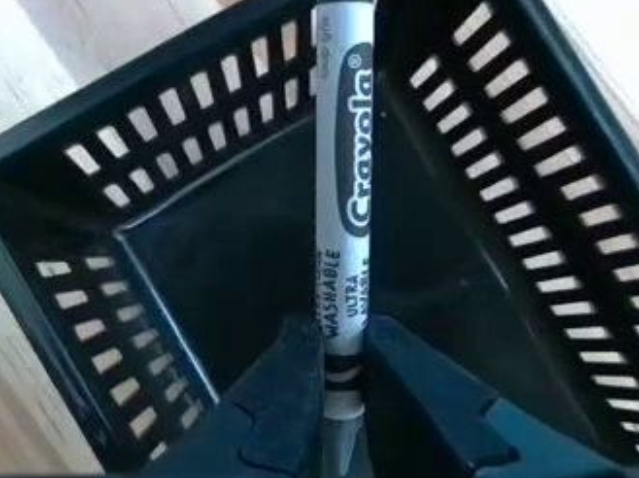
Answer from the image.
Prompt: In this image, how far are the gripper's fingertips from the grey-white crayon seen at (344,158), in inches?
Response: Roughly 1.5 in.

